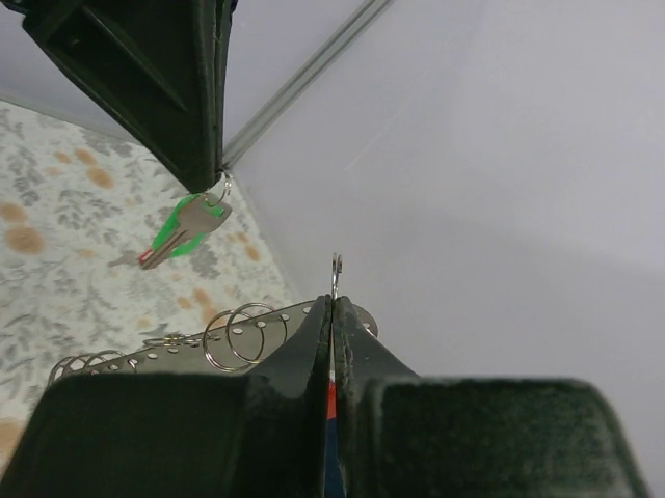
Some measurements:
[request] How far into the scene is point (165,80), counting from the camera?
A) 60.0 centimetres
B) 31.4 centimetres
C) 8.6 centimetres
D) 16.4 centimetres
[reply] D
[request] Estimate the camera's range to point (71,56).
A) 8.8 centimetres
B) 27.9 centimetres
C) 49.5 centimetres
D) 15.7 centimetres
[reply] D
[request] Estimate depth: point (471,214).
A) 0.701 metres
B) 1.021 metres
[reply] A
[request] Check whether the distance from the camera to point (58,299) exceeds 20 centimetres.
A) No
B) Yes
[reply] B
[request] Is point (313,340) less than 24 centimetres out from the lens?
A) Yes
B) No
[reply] A
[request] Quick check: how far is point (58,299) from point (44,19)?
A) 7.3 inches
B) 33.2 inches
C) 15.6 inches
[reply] C
